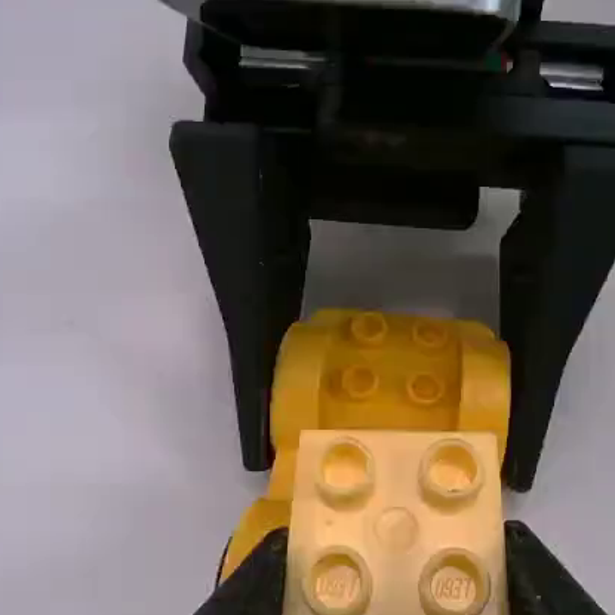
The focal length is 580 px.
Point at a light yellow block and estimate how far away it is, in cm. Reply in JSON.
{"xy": [397, 584], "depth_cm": 8.0}
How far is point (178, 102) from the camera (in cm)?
24.3
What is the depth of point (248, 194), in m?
0.119
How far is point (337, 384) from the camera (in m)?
0.138
